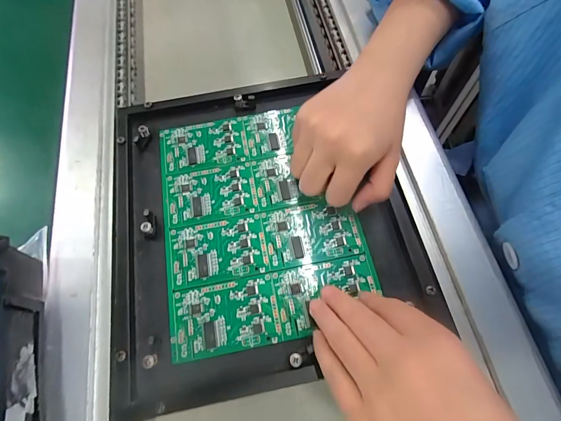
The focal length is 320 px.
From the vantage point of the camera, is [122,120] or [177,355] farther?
[122,120]

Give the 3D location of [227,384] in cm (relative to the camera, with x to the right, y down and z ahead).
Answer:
(-3.5, 11.6, 21.3)

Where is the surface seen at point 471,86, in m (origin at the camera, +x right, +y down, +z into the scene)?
(0.175, -0.114, 0.293)

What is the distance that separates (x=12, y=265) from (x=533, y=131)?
0.339m

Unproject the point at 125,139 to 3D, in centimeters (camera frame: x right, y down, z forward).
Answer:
(-13.9, -6.4, 28.6)

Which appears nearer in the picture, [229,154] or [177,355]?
[177,355]

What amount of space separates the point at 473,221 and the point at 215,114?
9.63 inches

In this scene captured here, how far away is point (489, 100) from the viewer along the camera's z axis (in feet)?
0.919

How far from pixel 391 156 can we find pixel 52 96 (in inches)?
29.90

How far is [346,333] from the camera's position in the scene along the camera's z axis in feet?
0.607

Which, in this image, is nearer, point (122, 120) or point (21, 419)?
point (21, 419)

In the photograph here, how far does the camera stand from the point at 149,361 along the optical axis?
0.212 m

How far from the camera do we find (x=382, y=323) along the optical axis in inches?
6.96

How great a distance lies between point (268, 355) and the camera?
0.723 feet

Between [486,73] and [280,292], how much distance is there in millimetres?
253

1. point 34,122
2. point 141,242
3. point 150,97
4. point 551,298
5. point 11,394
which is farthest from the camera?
point 34,122

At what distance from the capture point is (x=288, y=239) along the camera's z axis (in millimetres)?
255

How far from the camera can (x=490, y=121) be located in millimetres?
286

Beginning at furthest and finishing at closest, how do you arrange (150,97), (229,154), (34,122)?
(34,122), (150,97), (229,154)

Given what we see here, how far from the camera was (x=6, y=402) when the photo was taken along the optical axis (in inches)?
6.13

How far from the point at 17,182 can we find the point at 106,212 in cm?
63.8

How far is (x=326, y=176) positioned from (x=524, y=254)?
0.145 m

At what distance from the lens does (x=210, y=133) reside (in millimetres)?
298
